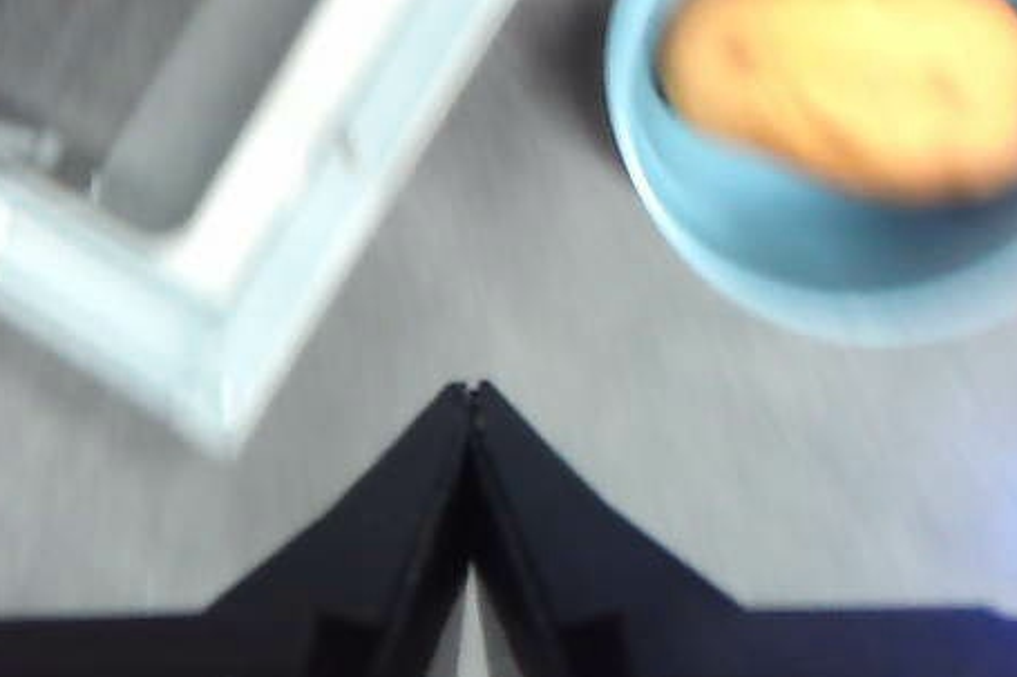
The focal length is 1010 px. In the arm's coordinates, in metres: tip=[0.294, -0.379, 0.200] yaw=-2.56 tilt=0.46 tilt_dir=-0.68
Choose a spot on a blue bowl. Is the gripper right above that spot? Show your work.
Blue bowl: at (832, 264)
Going straight down, the gripper lands at: (565, 357)
Offset right in the picture ~ 0.072 m
Offset up in the picture ~ 0.027 m
Picture right, in the arm's axes = (cos(yaw), sin(yaw)) = (cos(-2.56), sin(-2.56)) = (-0.836, -0.549)
Picture up, in the arm's axes = (-sin(yaw), cos(yaw)) = (0.549, -0.836)
Move = offset right * picture right + offset up * picture up = 0.072 * (-0.836, -0.549) + 0.027 * (0.549, -0.836) = (-0.045, -0.062) m
Target = tip + move = (0.294, -0.379) + (-0.045, -0.062) = (0.249, -0.441) m
Distance to move = sqrt((-0.045)**2 + (-0.062)**2) = 0.077 m
Lined up (within 0.02 m)? 0.077 >= 0.02, so no
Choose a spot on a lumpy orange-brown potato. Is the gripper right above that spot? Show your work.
Lumpy orange-brown potato: at (837, 52)
Going straight down, the gripper lands at: (565, 357)
Offset right in the picture ~ 0.070 m
Offset up in the picture ~ 0.077 m
Picture right, in the arm's axes = (cos(yaw), sin(yaw)) = (cos(-2.56), sin(-2.56)) = (-0.836, -0.549)
Picture up, in the arm's axes = (-sin(yaw), cos(yaw)) = (0.549, -0.836)
Move = offset right * picture right + offset up * picture up = 0.070 * (-0.836, -0.549) + 0.077 * (0.549, -0.836) = (-0.016, -0.103) m
Target = tip + move = (0.294, -0.379) + (-0.016, -0.103) = (0.278, -0.482) m
Distance to move = sqrt((-0.016)**2 + (-0.103)**2) = 0.104 m
Lined up (within 0.02 m)? 0.104 >= 0.02, so no
